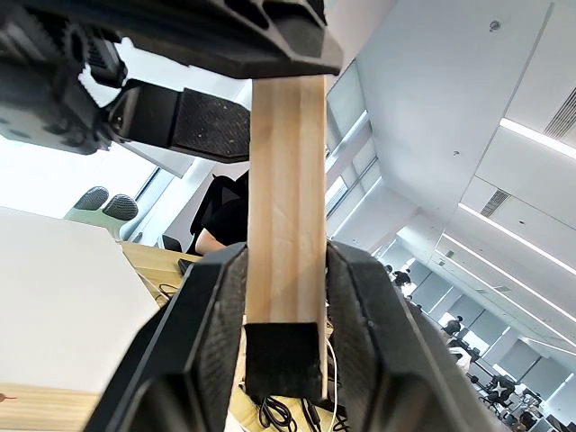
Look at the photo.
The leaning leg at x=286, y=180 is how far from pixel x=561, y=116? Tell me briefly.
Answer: Roughly 293.2 centimetres.
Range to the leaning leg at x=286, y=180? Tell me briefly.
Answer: 10.2 centimetres.
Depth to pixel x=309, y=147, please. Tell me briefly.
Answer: Approximately 10.3 centimetres.
